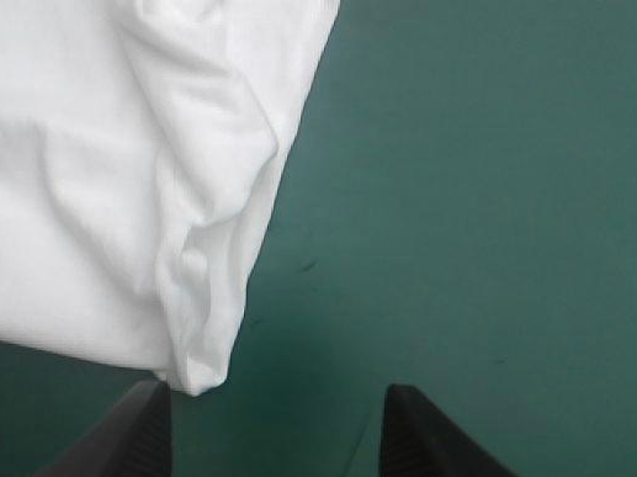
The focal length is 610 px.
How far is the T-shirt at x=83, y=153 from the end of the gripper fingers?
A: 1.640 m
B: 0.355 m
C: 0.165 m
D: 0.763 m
C: 0.165 m
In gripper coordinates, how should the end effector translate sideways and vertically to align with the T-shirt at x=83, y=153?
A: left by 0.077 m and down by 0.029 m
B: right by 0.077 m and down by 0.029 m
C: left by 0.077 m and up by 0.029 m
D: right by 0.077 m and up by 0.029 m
C: left by 0.077 m and up by 0.029 m
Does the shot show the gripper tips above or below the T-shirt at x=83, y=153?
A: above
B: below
B: below
